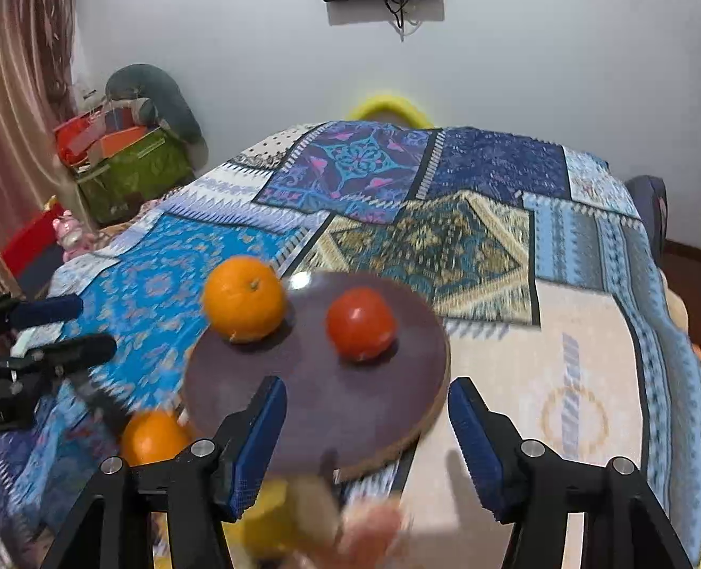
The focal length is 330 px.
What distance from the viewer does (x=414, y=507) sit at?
151mm

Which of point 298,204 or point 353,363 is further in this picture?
point 298,204

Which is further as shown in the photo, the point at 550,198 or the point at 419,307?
the point at 550,198

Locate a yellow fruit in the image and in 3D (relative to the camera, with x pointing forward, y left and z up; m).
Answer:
[273,520], at (0.115, 0.036, -0.103)

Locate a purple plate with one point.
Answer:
(321,404)

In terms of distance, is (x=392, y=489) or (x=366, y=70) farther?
(x=366, y=70)

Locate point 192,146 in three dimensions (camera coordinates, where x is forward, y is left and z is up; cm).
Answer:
(141.2, 79.3, 69.9)

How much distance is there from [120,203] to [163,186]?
22.5cm

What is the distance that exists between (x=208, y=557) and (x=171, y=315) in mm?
289

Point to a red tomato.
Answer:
[359, 330]

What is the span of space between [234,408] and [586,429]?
0.243 metres

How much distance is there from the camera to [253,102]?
121.2 centimetres

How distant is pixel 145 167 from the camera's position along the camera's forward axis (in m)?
1.189

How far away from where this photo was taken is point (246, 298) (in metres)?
0.229

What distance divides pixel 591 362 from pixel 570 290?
0.318 ft

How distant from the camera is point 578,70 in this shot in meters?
0.768

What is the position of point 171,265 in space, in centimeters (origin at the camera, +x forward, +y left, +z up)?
(34.0, 20.7, 2.5)

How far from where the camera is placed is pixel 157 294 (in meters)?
0.306

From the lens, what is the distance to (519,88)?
2.995 feet

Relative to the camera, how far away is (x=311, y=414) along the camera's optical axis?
203 millimetres

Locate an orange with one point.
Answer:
(244, 298)
